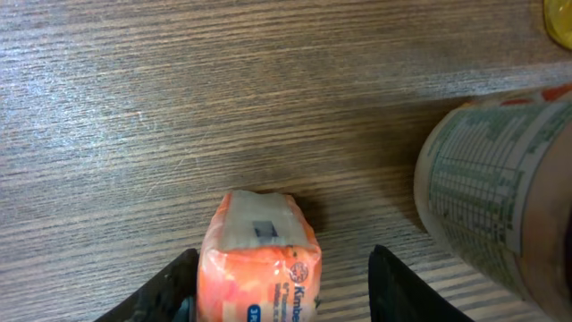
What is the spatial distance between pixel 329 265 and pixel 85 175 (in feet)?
0.322

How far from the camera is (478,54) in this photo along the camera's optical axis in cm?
11.3

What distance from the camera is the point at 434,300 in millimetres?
61

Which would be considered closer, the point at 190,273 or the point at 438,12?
the point at 190,273

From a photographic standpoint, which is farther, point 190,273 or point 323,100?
point 323,100

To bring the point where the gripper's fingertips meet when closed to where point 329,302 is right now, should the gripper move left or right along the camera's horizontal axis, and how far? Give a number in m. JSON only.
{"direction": "right", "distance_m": 0.019}

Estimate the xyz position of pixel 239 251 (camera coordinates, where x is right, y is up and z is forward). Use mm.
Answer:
(-11, -21, 68)

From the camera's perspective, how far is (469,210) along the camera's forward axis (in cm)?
8.2

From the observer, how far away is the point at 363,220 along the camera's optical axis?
11.7cm

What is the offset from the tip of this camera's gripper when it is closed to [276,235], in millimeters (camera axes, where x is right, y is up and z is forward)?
(-2, 14, -20)

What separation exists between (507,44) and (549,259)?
0.300 feet

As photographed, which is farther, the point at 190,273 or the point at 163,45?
the point at 163,45

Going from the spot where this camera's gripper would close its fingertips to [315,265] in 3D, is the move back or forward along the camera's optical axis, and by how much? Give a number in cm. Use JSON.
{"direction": "back", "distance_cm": 2.4}

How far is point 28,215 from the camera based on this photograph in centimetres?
10.3

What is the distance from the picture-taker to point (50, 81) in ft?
0.324

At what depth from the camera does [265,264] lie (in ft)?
0.223

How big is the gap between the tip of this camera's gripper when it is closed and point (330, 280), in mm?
34

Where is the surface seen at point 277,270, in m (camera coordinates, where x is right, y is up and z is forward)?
(-0.002, -0.026, 0.068)

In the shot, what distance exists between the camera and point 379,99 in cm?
11.1

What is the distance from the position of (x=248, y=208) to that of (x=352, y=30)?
7.5 cm

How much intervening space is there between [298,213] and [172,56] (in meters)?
0.070

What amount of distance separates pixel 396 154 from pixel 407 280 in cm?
5.7

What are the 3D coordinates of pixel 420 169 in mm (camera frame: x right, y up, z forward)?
(49, -3, 107)

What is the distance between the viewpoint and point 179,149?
0.106 m
